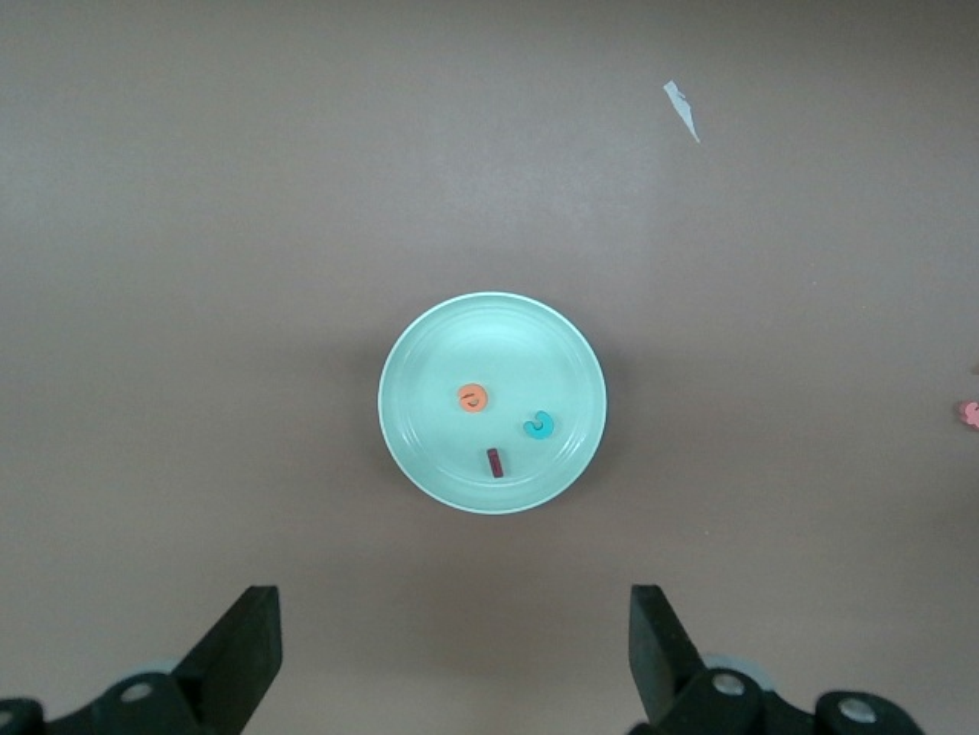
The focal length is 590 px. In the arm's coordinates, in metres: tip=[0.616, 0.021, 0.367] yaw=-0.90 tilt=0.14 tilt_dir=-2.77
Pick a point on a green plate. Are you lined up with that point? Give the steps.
Green plate: at (505, 343)
Going straight down, the gripper lands at: (499, 352)
Error right in the image ~ 0.005 m
Error up in the image ~ 0.008 m
Image right, in the arm's axes = (cos(yaw), sin(yaw)) = (cos(-0.90), sin(-0.90)) = (0.622, -0.783)
Image up, in the arm's axes = (-sin(yaw), cos(yaw)) = (0.783, 0.622)
Move = error right * image right + error up * image up = 0.005 * (0.622, -0.783) + 0.008 * (0.783, 0.622) = (0.009, 0.001) m
Goal = tip + move = (0.616, 0.021) + (0.009, 0.001) = (0.625, 0.022) m
Distance to move = sqrt(0.009**2 + 0.001**2) = 0.009 m
Lined up (within 0.02 m)? 0.009 < 0.02, so yes
